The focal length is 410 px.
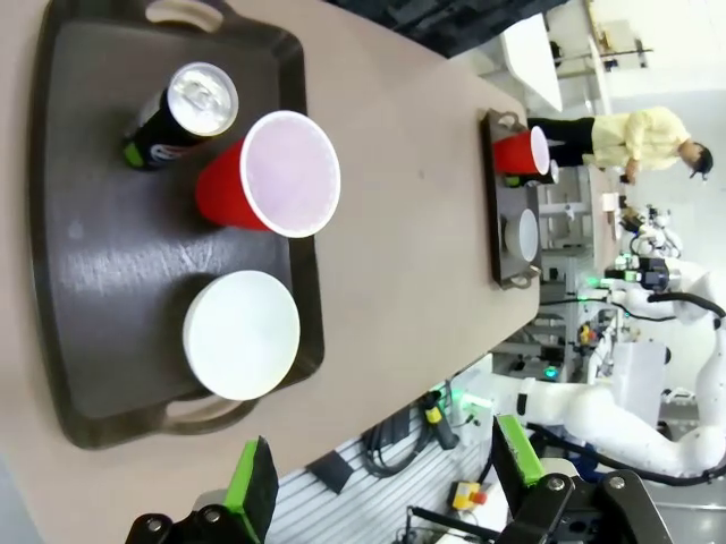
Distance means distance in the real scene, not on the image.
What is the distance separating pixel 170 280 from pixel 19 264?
0.145 metres

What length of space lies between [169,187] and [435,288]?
1.680ft

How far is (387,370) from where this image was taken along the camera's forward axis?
0.647 m

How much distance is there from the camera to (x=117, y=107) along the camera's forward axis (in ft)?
0.978

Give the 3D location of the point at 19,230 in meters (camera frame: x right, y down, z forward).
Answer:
(-0.263, -0.040, 0.246)

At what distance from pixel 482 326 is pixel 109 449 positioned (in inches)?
30.95

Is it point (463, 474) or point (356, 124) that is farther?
point (463, 474)

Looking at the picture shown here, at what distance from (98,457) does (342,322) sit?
1.174 feet

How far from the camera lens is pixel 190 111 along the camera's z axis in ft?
0.806

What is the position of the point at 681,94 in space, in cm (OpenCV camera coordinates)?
(383.4, -218.6, 335.1)

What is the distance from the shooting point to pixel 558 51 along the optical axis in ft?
13.946

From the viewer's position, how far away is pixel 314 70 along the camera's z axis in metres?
0.496

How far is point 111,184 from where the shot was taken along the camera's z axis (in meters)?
0.306

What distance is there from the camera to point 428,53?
71.9 centimetres

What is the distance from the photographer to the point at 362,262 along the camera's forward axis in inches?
23.43

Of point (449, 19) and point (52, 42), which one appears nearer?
point (52, 42)

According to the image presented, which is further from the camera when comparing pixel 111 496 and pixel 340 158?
pixel 340 158
